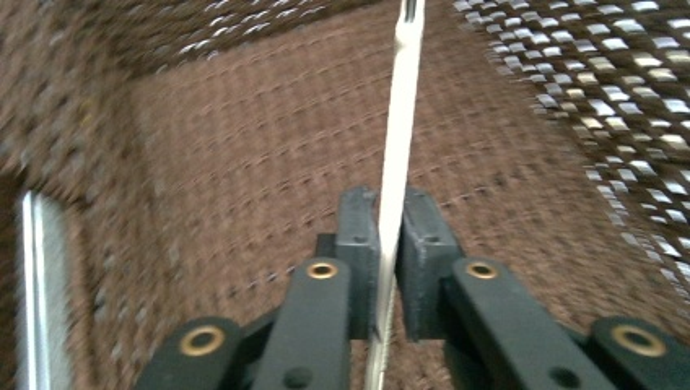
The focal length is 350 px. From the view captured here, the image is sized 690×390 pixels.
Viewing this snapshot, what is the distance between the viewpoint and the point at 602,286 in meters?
0.186

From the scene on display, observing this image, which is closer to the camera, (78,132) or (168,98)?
(78,132)

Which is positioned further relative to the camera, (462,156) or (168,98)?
(168,98)

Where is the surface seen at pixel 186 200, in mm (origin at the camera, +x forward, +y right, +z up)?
(219, -99, -4)

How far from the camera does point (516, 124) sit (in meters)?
0.228

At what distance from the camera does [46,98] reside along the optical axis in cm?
15.2

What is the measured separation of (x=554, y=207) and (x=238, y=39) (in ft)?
0.811

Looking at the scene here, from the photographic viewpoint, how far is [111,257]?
15.7 cm

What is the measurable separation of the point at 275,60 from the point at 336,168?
0.334 feet

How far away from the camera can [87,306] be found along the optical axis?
13.3 centimetres

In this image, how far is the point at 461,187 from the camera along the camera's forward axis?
0.213 metres

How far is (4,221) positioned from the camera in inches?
4.35

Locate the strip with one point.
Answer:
[402, 122]

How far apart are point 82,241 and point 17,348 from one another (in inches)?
1.88

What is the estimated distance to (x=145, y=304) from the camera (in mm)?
169

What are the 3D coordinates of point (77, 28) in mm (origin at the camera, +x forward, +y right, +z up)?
(202, -155, 96)

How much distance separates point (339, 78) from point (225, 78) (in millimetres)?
84
